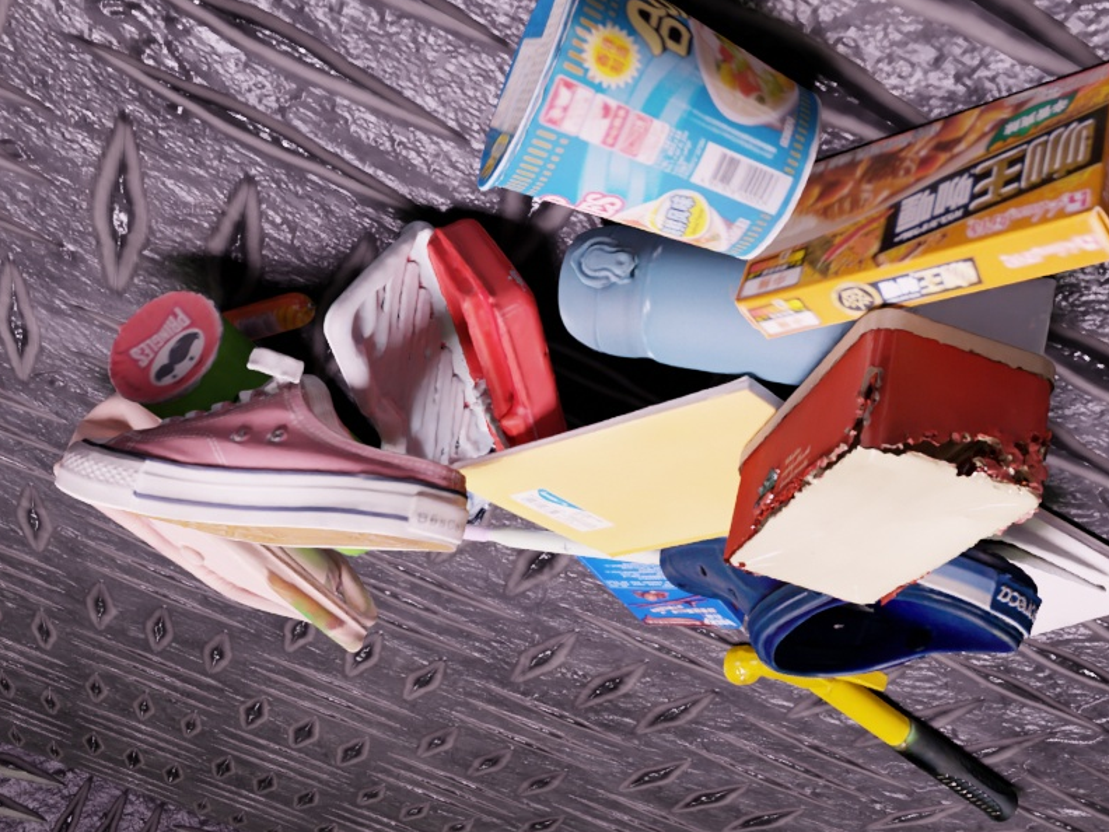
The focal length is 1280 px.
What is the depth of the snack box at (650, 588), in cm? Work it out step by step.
Edges: (579, 559), (740, 627)
Real size parallel to the image plane ~ 12.0 cm
Apparent size = sqrt((740 - 579)**2 + (627 - 559)**2) = 175 px
Depth = focal length * real size / apparent size = 1280 * 12.0 / 175 = 87.8 cm
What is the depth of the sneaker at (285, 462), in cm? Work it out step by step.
Edges: (69, 443), (463, 540)
Real size parallel to the image plane ~ 21.1 cm
Apparent size = sqrt((463 - 69)**2 + (540 - 443)**2) = 406 px
Depth = focal length * real size / apparent size = 1280 * 21.1 / 406 = 66.5 cm
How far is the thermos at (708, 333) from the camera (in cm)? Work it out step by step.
Edges: (558, 286), (1045, 349)
Real size parallel to the image plane ~ 22.3 cm
Apparent size = sqrt((1045 - 558)**2 + (349 - 286)**2) = 491 px
Depth = focal length * real size / apparent size = 1280 * 22.3 / 491 = 58.1 cm
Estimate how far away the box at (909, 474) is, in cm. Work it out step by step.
Edges: (740, 453), (1047, 453)
Real size parallel to the image plane ~ 13.2 cm
Apparent size = 1047 - 740 = 307 px
Depth = focal length * real size / apparent size = 1280 * 13.2 / 307 = 55.0 cm
